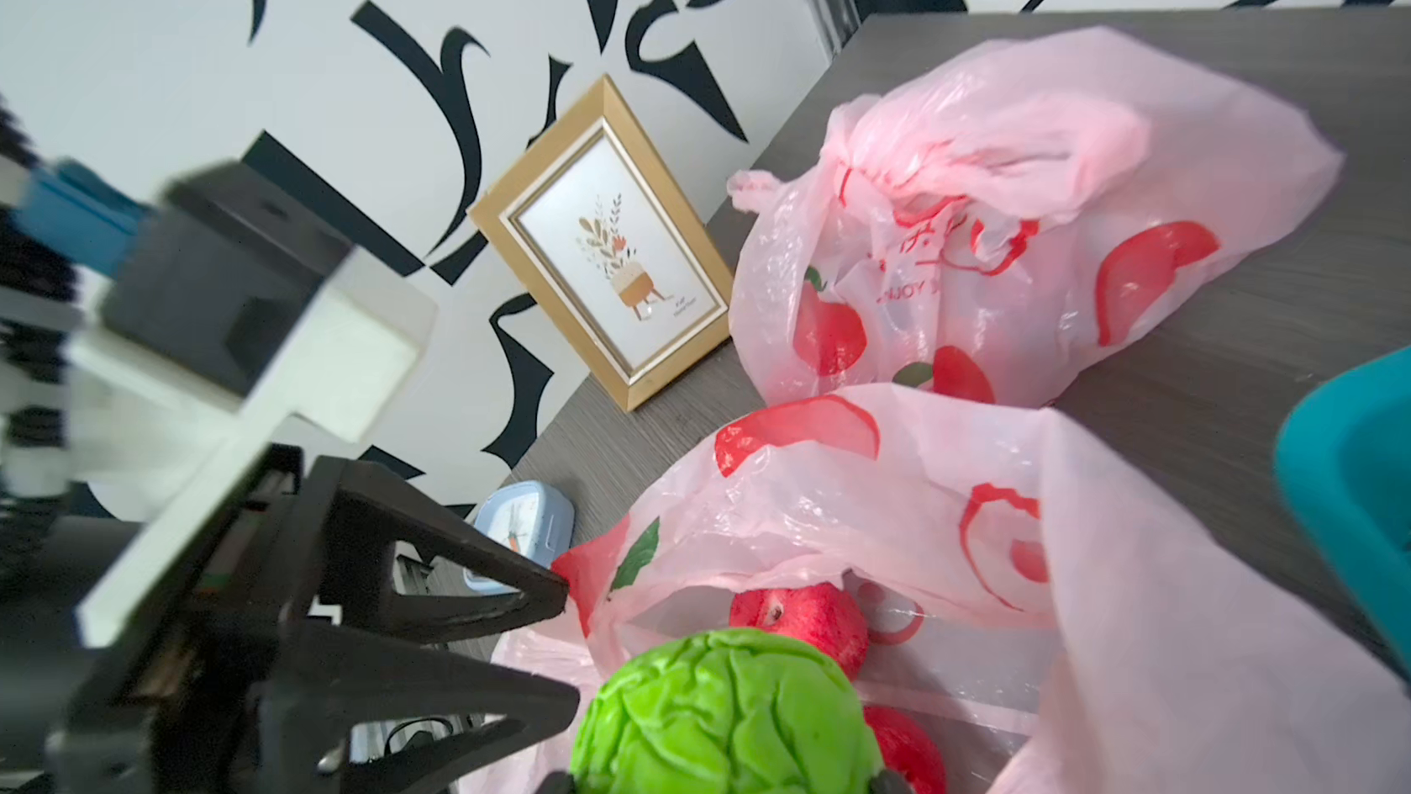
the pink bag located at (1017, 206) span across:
14.4 cm
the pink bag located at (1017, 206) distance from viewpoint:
22.2 cm
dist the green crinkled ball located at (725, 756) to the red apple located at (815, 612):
17.5 cm
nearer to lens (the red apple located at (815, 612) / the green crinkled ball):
The green crinkled ball
